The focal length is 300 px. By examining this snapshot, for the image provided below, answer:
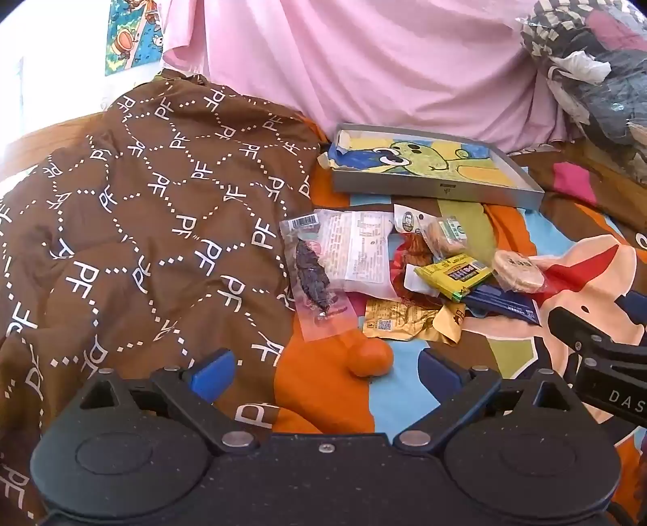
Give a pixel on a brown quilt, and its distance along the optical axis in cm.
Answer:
[142,223], 29.5 cm

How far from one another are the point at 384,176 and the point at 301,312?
0.235 meters

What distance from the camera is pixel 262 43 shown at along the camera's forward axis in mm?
466

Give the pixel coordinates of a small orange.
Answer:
(370,358)

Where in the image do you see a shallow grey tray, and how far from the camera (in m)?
[437, 190], 0.408 m

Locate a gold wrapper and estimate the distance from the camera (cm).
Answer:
(404, 322), 28.3 cm

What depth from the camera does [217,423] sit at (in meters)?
0.066

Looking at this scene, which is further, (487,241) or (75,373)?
(487,241)

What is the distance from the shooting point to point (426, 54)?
0.492 meters

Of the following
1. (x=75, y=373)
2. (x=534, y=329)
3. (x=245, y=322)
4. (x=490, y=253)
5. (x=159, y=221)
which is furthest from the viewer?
(x=490, y=253)

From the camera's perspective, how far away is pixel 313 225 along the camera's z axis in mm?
339

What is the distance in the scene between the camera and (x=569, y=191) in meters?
0.384

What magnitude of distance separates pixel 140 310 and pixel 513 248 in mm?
460

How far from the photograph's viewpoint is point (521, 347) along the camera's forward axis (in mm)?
249

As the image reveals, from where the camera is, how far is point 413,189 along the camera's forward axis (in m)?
0.413

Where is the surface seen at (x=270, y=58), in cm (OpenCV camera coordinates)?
(-11.5, -45.0, 48.6)

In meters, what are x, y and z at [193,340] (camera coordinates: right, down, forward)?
(-0.102, 0.046, 0.213)

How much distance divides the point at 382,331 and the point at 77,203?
1.100ft

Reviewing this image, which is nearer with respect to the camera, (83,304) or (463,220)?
(83,304)

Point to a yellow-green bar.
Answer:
(455, 275)

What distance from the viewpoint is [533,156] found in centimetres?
48.1

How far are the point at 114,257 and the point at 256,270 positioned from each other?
0.145 metres

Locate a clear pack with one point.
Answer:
(313, 275)
